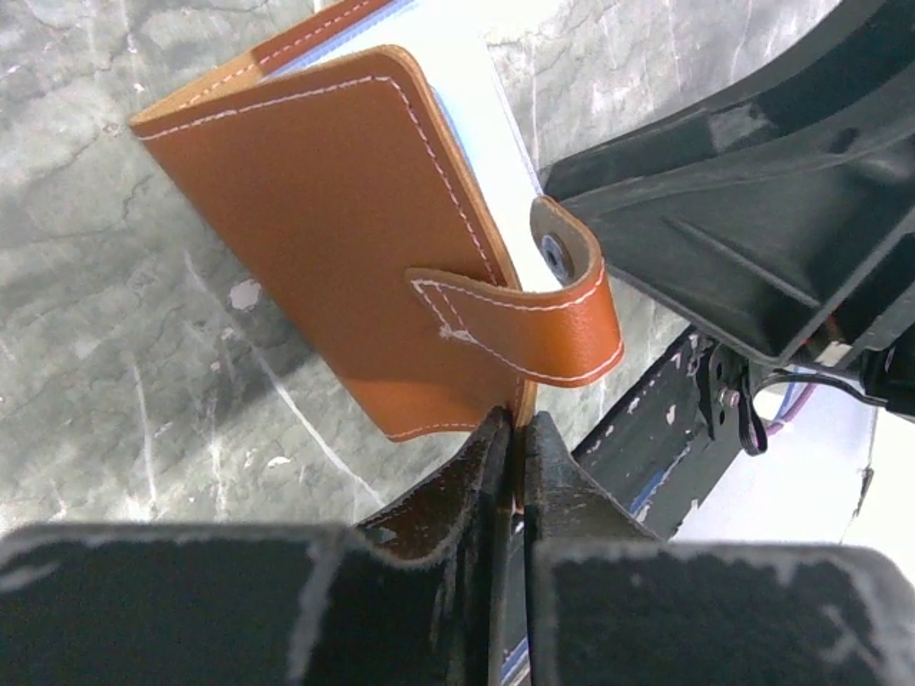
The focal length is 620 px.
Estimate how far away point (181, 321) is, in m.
0.138
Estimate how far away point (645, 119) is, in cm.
25.3
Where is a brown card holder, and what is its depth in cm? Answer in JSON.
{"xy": [310, 156], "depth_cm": 10.9}
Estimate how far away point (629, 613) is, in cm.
3.2
